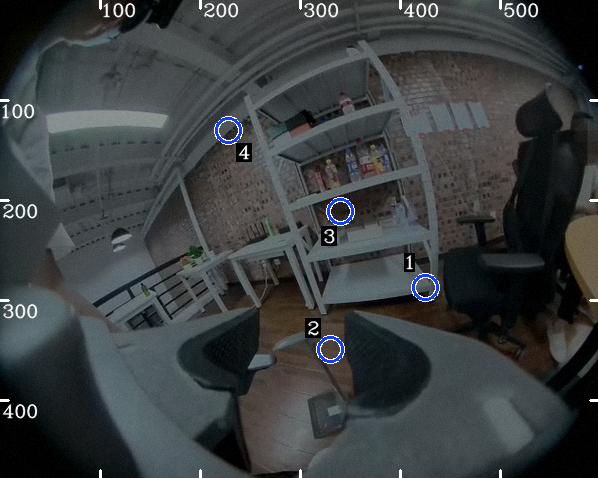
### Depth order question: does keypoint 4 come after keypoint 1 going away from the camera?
Yes.

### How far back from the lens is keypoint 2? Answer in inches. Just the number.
34.0

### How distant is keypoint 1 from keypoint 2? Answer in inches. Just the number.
32.6

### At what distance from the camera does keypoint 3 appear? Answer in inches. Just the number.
58.6

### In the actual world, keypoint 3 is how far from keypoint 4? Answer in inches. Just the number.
73.0

